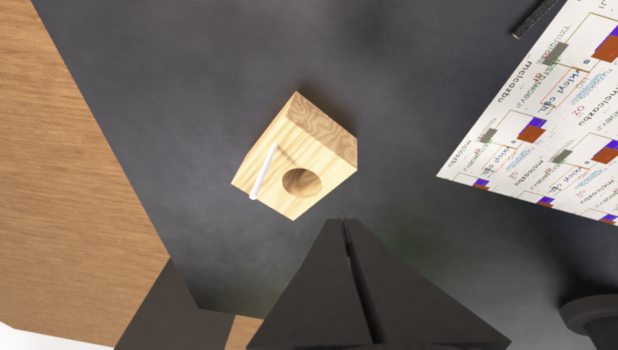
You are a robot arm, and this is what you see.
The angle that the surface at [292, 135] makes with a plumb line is 90 degrees.
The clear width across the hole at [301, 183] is 35mm.
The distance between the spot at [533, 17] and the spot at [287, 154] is 183mm.
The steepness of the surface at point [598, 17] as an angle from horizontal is 0 degrees.
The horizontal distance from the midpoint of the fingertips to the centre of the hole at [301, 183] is 67mm.
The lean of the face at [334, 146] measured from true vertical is 0 degrees.
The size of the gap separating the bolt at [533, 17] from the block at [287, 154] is 128mm.
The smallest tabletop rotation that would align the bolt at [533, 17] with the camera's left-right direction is 62 degrees.
